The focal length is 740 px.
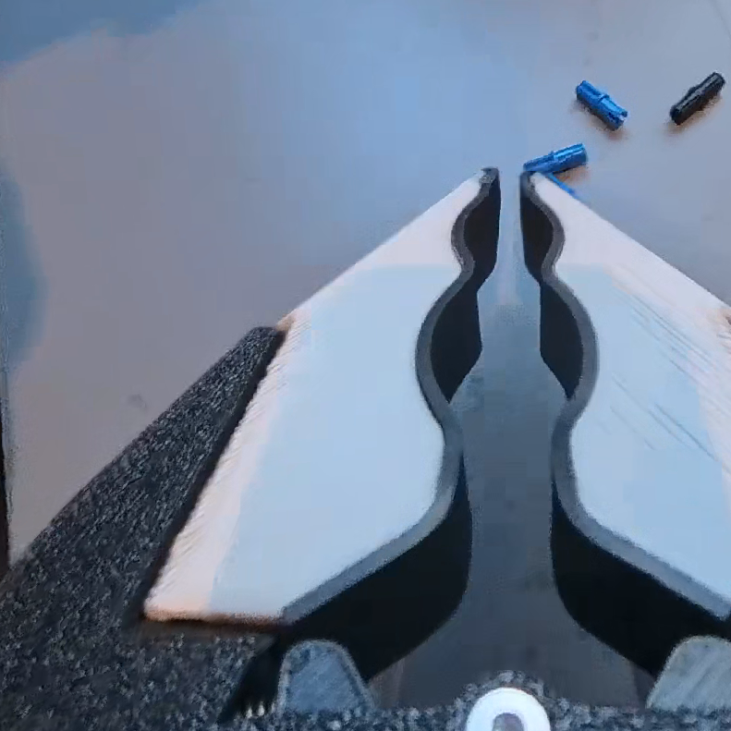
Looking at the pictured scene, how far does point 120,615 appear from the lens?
72 millimetres

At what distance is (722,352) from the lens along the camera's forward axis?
85mm

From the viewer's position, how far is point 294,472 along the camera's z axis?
8.1 cm

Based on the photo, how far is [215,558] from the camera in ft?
0.24

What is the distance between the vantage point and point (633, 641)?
0.07 metres

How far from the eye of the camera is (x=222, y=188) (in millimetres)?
200
